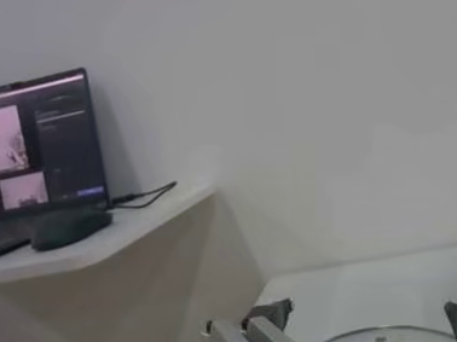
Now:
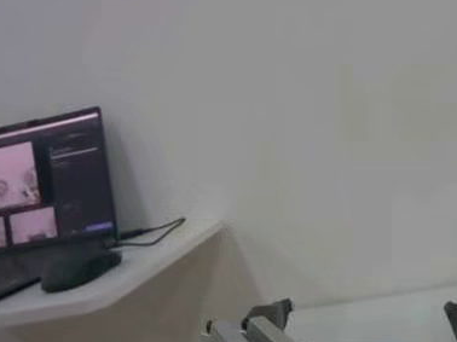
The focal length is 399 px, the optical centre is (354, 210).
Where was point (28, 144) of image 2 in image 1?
[13, 107]
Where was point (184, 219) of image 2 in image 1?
[175, 183]
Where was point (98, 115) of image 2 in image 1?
[83, 77]
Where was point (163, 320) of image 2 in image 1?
[159, 285]
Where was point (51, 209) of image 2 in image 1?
[40, 174]
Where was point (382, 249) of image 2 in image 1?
[376, 211]
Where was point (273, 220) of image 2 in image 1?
[266, 183]
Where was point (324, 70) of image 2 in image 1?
[315, 27]
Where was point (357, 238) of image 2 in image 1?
[350, 201]
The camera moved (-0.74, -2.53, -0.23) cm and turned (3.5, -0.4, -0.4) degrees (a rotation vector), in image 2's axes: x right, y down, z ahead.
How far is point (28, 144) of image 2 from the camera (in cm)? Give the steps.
Same point in image 1: (13, 107)
Lens distortion: too large to triangulate
Depth by eye ≈ 74.5 cm
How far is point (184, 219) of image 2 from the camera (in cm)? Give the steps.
Same point in image 1: (175, 183)
Lens distortion: small
With the camera's turn undone = (175, 183) rotated by (-3.5, 0.4, 0.4) degrees = (179, 206)
Disparity in y = 206 − 219 = -13 px
Pixels from centre = 206 − 210 = -4 px
Depth = (focal length × move down − pixels from centre × move ahead) / disparity = (399 × (-2.53) − (-4) × (-0.23)) / (-13) = (-1009.47 − 0.92) / (-13) = -1010.39 / (-13) = 77.7 cm
